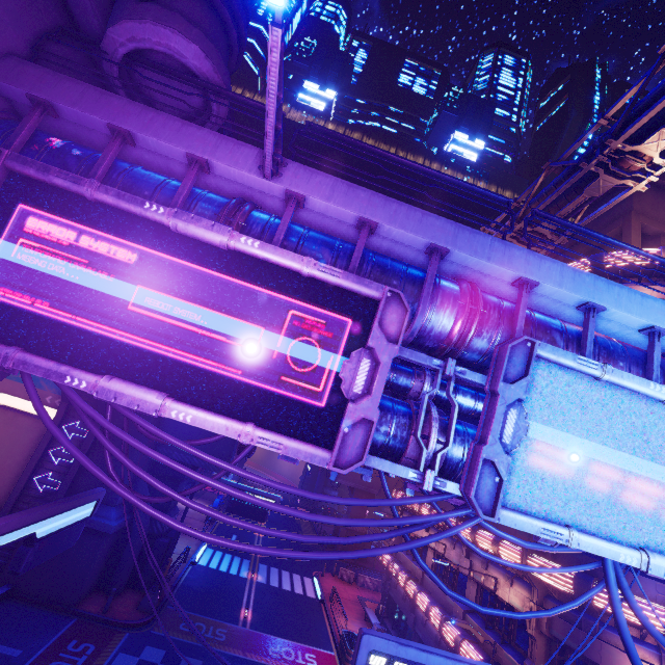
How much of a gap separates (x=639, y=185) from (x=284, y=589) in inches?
1313

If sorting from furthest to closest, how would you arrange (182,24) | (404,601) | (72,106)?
1. (404,601)
2. (182,24)
3. (72,106)

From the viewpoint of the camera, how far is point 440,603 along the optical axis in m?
19.1

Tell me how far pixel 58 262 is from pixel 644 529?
10.6 metres

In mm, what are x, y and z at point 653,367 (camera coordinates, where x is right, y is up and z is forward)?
(6530, -709, 6773)

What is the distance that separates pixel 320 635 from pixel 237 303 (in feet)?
84.8

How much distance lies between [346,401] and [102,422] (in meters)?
4.28

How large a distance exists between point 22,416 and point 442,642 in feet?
87.2

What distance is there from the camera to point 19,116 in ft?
22.5

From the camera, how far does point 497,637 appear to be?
14.9 m

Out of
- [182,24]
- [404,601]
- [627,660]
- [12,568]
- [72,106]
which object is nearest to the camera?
[72,106]

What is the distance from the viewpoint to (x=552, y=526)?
5387 millimetres

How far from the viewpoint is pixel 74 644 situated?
14.7 meters

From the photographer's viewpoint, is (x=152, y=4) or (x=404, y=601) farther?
(x=404, y=601)

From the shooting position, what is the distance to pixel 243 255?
5.54m

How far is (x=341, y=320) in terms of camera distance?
219 inches

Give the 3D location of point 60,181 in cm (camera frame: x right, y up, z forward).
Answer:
(-427, 238, 523)

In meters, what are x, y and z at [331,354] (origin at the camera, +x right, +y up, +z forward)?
(-0.01, -0.37, 5.48)

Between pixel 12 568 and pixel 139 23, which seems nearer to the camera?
pixel 139 23

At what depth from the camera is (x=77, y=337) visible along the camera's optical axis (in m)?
5.10

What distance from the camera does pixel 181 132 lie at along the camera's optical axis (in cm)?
638

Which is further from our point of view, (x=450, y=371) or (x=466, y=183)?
(x=466, y=183)

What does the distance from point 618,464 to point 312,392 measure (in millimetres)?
5486
